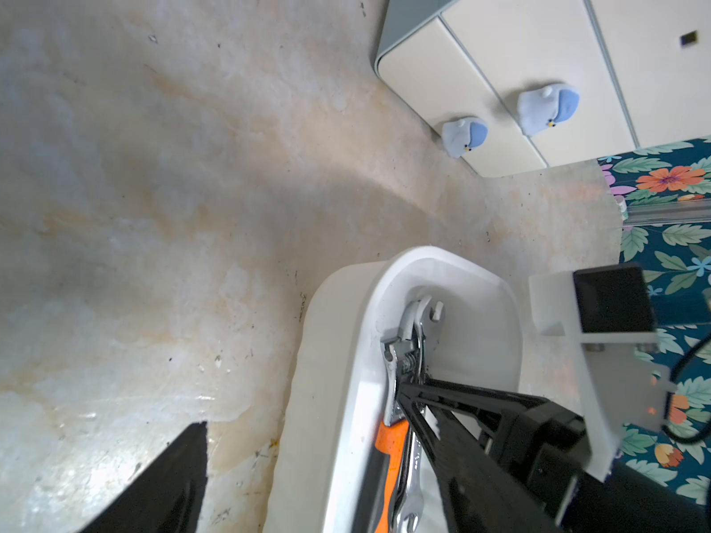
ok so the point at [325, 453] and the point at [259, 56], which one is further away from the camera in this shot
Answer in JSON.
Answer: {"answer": "point at [259, 56]"}
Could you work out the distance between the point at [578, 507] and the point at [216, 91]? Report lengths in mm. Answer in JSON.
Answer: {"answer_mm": 245}
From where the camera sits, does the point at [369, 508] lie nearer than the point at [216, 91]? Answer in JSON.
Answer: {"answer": false}
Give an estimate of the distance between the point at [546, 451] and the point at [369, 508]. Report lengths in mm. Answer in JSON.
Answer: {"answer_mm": 121}
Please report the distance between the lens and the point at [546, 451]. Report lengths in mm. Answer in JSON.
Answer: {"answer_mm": 146}
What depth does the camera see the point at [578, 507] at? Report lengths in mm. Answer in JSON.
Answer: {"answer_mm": 139}
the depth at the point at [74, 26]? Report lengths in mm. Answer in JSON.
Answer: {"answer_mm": 108}
